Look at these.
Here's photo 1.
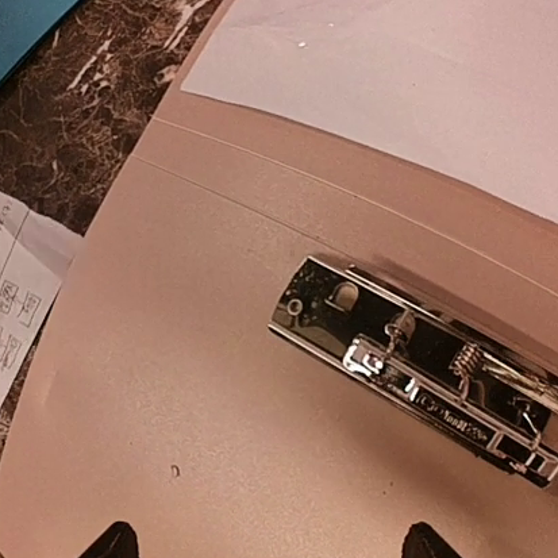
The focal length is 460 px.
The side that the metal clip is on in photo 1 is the right.
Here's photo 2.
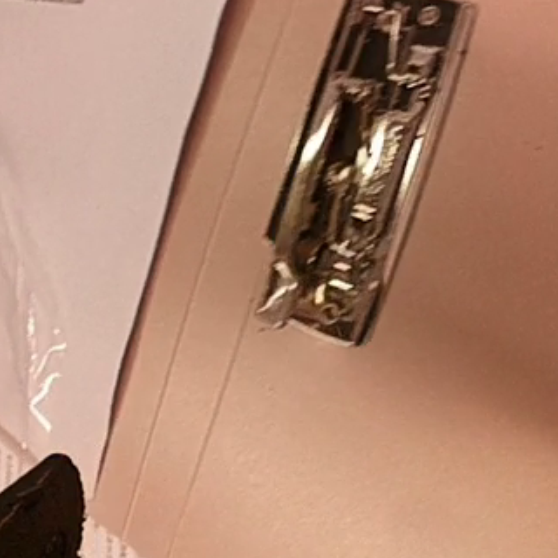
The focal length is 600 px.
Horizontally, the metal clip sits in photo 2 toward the right.
